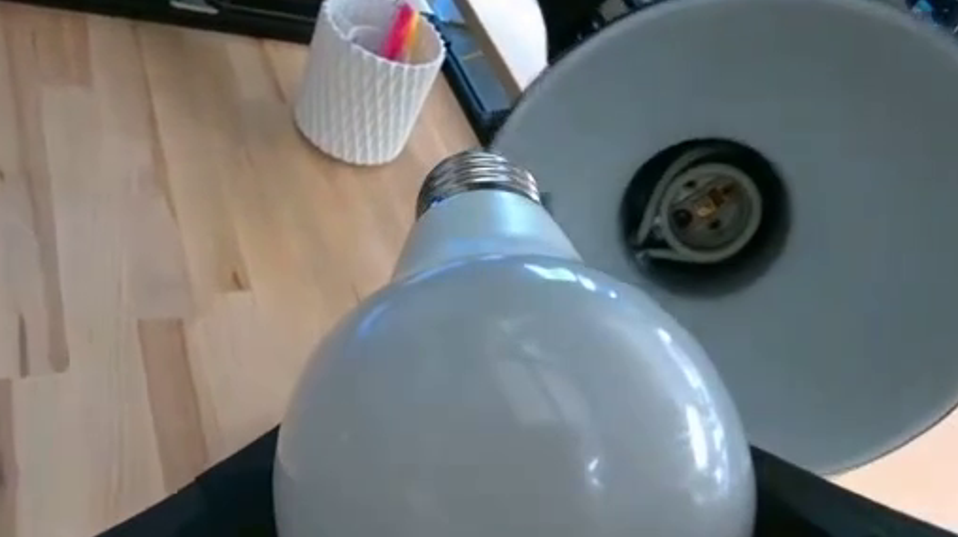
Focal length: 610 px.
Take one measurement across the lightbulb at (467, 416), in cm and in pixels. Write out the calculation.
Real size ~ 5.1 cm
Opposite edges: (287, 416), (736, 416)
Size in the image = 736 - 287 = 449 px
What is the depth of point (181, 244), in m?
0.48
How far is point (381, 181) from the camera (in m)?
0.62
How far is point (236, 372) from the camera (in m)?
0.44
